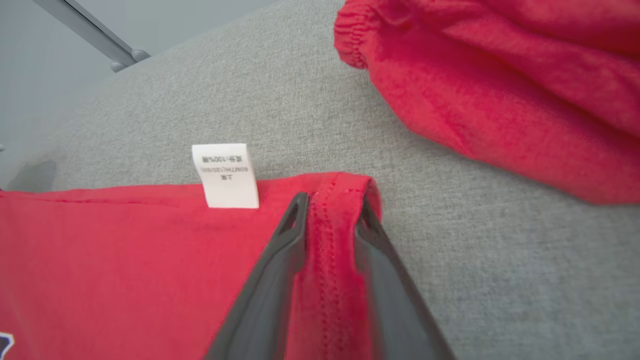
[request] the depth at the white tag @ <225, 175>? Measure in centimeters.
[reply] roughly 10.7 centimeters
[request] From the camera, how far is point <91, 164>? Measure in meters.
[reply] roughly 0.188 meters
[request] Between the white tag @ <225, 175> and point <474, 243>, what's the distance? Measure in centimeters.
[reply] roughly 10.1 centimeters
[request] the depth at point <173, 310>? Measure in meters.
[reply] roughly 0.108 meters
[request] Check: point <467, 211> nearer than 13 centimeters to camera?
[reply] yes
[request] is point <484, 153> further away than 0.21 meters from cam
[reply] no
